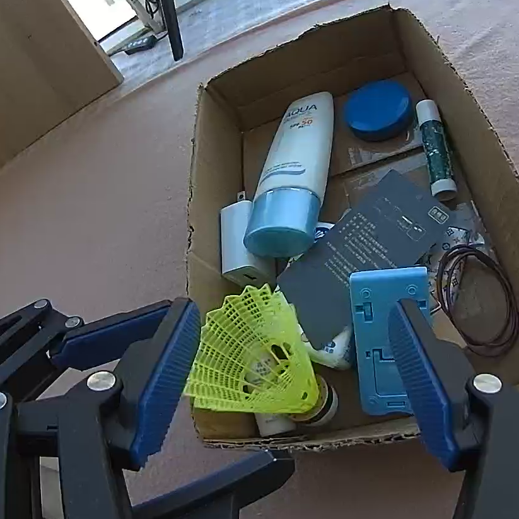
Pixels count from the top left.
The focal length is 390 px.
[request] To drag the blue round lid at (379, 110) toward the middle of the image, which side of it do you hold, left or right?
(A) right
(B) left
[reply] (B)
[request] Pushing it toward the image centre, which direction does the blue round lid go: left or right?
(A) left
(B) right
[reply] (A)
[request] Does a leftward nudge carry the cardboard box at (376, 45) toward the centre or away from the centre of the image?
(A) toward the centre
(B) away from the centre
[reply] (A)
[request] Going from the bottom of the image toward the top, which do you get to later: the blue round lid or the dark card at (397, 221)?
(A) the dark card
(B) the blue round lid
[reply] (B)
